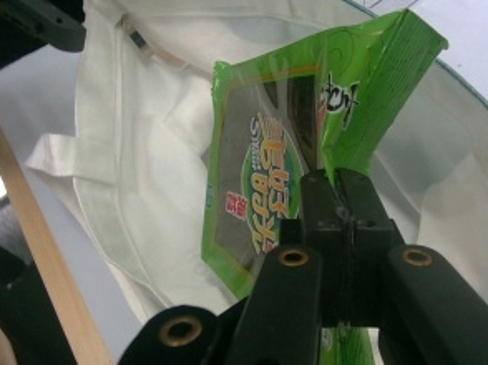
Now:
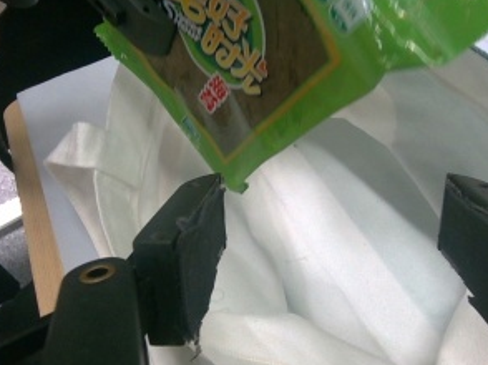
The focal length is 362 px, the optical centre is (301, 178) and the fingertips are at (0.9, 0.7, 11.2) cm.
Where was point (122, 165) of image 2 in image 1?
[97, 168]
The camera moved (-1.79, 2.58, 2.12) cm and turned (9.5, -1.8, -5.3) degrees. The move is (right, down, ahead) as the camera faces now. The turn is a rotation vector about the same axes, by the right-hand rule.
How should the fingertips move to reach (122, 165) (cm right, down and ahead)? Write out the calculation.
Same point in image 1: (97, 168)
Lens distortion: small
Corrected for the turn = (97, 168) rotated by (-9.5, 1.8, 5.3) degrees = (110, 210)
Parallax in y = 210 − 165 = 45 px
Pixels from centre = 210 − 178 = 32 px
Depth = (focal length × move down − pixels from centre × move ahead) ÷ parallax = (362 × 2.58 − 32 × 2.12) ÷ 45 = (933.96 − 67.84) ÷ 45 = 866.12 ÷ 45 = 19.2 cm
Right of the camera = (x − centre x) × depth ÷ focal length = (122 − 301) × 19.2 ÷ 362 = -9.5 cm
Down from the camera = (y − centre y) × depth ÷ focal length = (165 − 178) × 19.2 ÷ 362 = -0.7 cm
From the fingertips = (right, down, depth) − fingertips = (-9.5, -0.7, 19.2) − (0.9, 0.7, 11.2) = (-10.4, -1.4, 8.0) cm
If I closed now, would that point be between the fingertips? no
